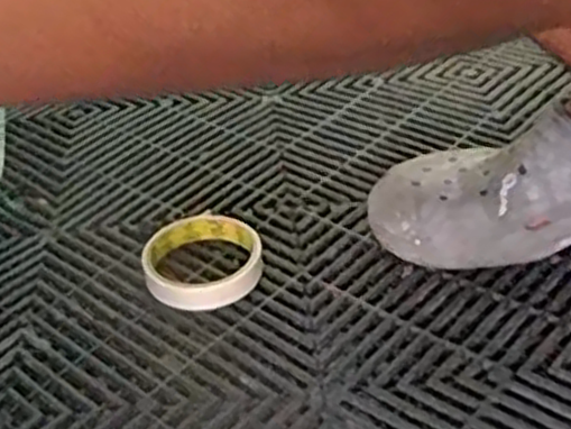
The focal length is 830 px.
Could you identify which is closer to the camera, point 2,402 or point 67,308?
point 2,402

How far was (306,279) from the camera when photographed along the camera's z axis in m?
0.614

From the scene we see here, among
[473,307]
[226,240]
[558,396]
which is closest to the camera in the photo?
[558,396]

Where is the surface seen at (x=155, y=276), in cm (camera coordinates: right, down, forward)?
(-9.4, 4.5, 59.5)

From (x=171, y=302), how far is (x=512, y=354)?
23.0 cm

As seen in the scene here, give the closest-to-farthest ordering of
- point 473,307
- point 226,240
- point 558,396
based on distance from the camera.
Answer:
point 558,396 < point 473,307 < point 226,240

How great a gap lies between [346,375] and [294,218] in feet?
0.573

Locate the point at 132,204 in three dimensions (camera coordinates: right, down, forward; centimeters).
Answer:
(-13.2, -0.8, 71.1)

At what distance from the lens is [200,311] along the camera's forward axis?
58.9cm

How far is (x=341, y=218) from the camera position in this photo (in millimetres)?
672

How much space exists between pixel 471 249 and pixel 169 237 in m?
0.224

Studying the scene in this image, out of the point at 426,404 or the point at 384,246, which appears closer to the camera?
the point at 426,404

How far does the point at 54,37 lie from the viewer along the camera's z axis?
0.656 feet

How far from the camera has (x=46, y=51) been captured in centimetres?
20.5

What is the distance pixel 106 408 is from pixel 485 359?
0.242 meters

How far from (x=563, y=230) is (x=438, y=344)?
124mm

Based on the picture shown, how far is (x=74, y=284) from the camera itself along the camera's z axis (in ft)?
2.037

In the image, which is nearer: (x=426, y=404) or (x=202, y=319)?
(x=426, y=404)

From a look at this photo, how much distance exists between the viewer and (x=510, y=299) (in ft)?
1.919

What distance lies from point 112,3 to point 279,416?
368 mm

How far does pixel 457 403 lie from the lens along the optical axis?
20.02 inches

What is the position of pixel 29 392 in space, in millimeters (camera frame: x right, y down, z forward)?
(-167, 116, 533)

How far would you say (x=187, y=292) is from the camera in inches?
23.10
